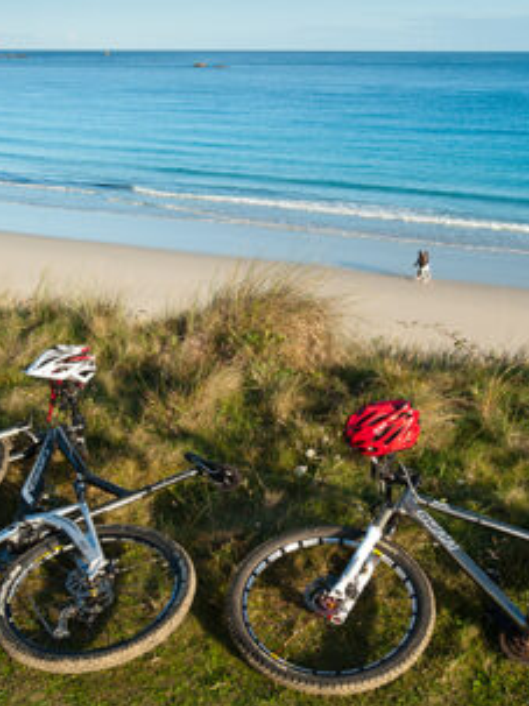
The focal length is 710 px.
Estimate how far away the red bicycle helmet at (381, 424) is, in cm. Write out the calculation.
Edge pixels: (343, 429), (421, 429)
True size ~ 35.8 cm
Size in the image = 421 - 343 = 78 px
Depth = focal length * true size / size in the image = 710 * 35.8 / 78 = 325.9 cm
